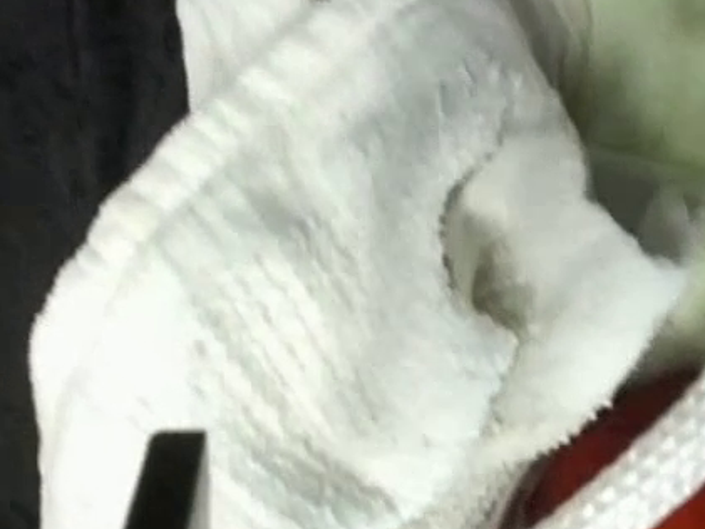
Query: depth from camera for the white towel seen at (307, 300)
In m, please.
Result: 0.232 m
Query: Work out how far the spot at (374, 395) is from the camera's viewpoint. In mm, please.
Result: 231 mm
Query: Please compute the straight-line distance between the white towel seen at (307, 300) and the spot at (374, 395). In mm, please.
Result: 22 mm
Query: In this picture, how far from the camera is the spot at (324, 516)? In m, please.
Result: 0.233 m
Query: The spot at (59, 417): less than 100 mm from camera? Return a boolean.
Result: false
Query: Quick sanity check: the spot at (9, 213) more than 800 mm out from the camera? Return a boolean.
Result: false
